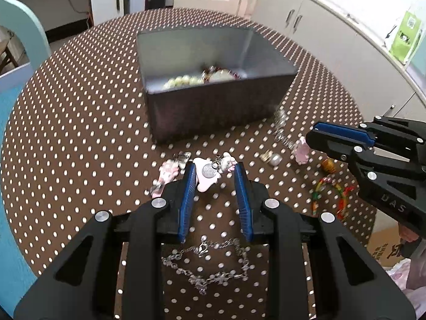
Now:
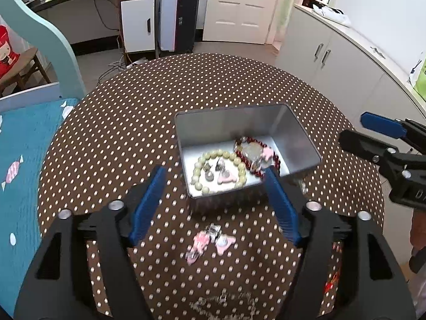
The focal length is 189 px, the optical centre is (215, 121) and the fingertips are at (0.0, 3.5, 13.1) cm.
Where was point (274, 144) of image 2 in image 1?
[244, 73]
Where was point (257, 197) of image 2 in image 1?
[231, 123]
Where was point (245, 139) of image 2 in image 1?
[213, 68]
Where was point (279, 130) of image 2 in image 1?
[249, 58]
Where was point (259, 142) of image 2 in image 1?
[228, 70]
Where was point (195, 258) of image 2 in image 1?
[161, 190]
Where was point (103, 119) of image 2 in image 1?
[71, 71]
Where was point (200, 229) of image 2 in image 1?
[167, 158]
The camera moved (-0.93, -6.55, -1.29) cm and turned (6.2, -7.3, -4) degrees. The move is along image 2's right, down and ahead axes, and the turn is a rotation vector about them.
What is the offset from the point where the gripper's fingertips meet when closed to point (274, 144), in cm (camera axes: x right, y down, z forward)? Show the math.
Same point in image 1: (244, 73)
Lens distortion: small
Corrected for the turn = (244, 73) rotated by (-6.2, 7.3, 4) degrees = (271, 96)
Shift in y = 96 − 144 = -48 px
Pixels from centre = 96 − 121 = -25 px
Depth = (focal length × move down − pixels from centre × move ahead) / shift = (189 × (-6.55) − (-25) × (-1.29)) / (-48) = (-1237.95 − 32.25) / (-48) = -1270.2 / (-48) = 26.5 cm
Right of the camera ≈ 8.5 cm
Down from the camera ≈ 3.4 cm
Offset = (right, down, depth) − fingertips = (8.5, 3.4, 26.5) − (0.0, 3.5, 13.1) = (8.5, -0.1, 13.4) cm
Between the fingers? no
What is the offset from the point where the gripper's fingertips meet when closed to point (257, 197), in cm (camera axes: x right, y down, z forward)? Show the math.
Same point in image 1: (231, 123)
Lens distortion: too large to triangulate
Estimated depth ≈ 19.1 cm
Right of the camera ≈ 4.6 cm
Down from the camera ≈ 8.4 cm
Offset = (right, down, depth) − fingertips = (4.6, 8.4, 19.1) − (0.0, 3.5, 13.1) = (4.6, 4.9, 6.0) cm
Between the fingers? no
